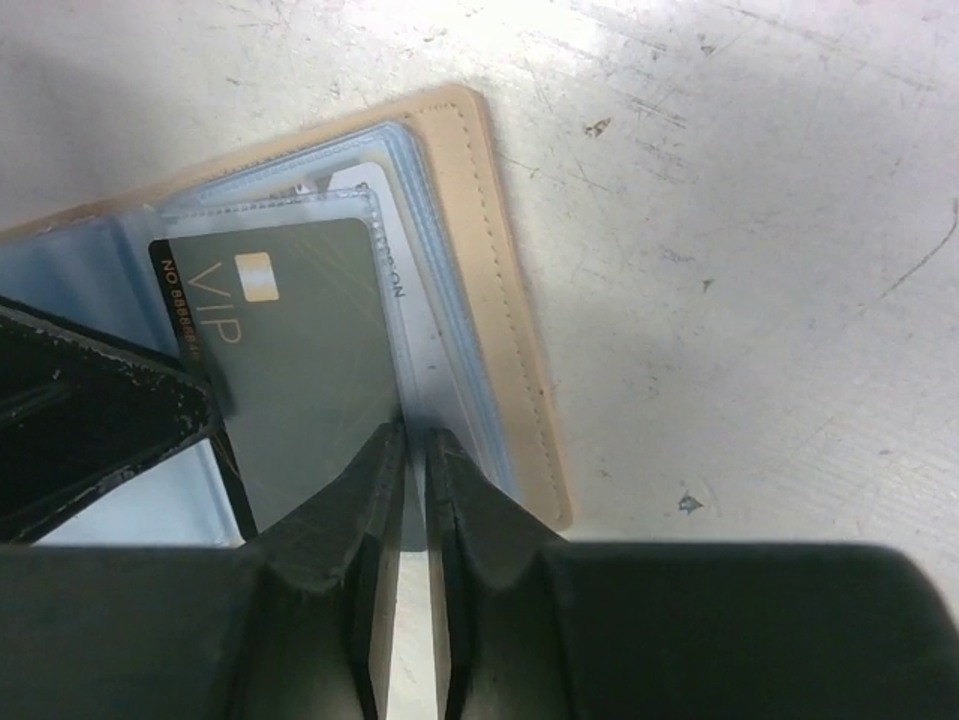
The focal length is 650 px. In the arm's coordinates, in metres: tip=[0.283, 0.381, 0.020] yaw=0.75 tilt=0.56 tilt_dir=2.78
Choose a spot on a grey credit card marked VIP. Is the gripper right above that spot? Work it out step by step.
Grey credit card marked VIP: at (273, 293)
Going straight down, the gripper lands at: (415, 433)
Gap right in the picture ≈ -0.033 m
Gap up in the picture ≈ 0.032 m
Picture right, in the arm's axes = (cos(yaw), sin(yaw)) = (cos(0.75), sin(0.75)) = (0.732, 0.682)
Picture up, in the arm's axes = (-sin(yaw), cos(yaw)) = (-0.682, 0.732)
Move = gap right × picture right + gap up × picture up = -0.033 × (0.732, 0.682) + 0.032 × (-0.682, 0.732) = (-0.046, 0.001) m
Goal = tip + move = (0.283, 0.381) + (-0.046, 0.001) = (0.237, 0.382) m
Distance to move = √((-0.046)² + 0.001²) = 0.046 m
Lined up (within 0.02 m)? 0.046 ≥ 0.02, so no
